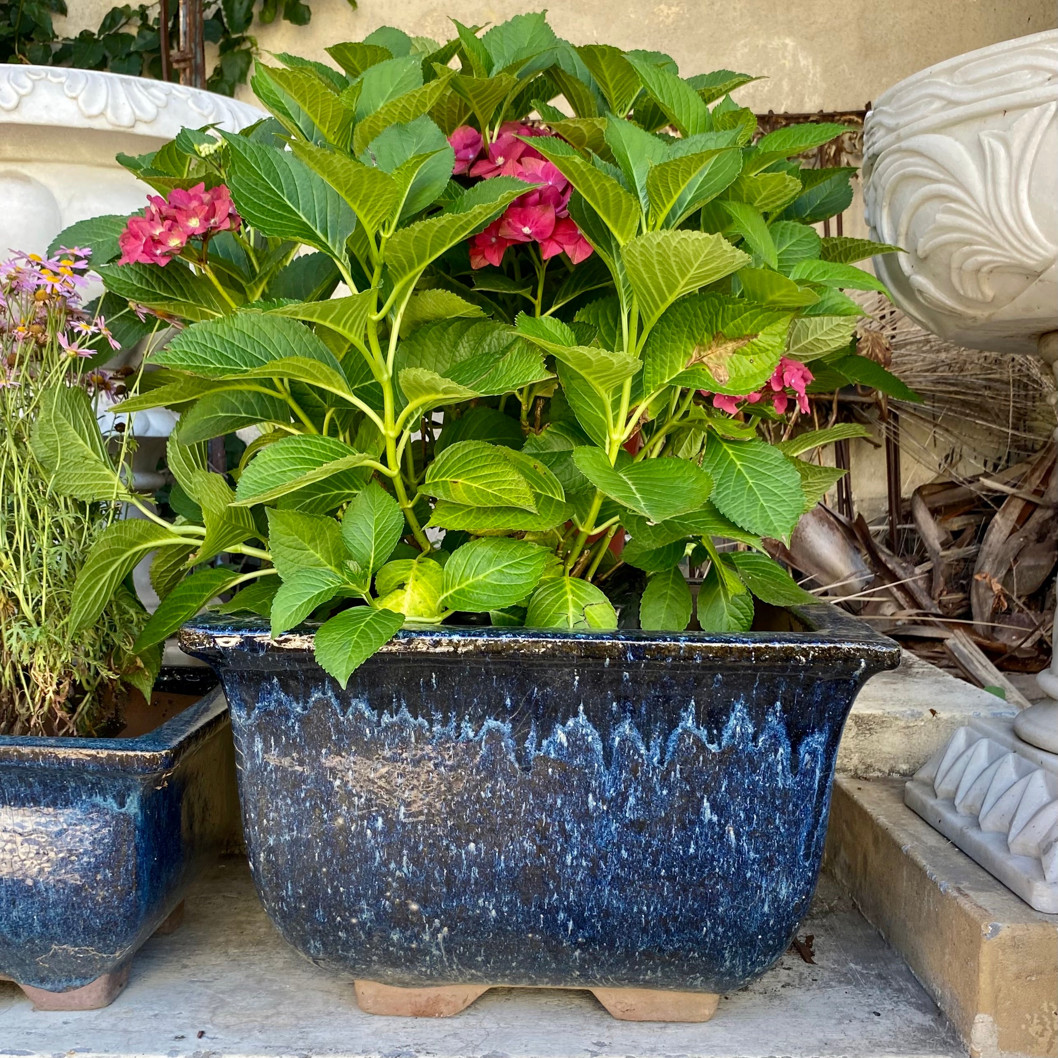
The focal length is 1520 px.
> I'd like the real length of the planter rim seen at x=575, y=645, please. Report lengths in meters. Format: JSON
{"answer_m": 0.507}
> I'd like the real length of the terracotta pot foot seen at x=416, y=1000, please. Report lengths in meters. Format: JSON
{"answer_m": 0.103}
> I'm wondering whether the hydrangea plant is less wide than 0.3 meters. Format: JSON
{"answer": false}
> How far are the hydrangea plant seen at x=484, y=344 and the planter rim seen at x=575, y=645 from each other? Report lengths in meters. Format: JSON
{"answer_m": 0.252}
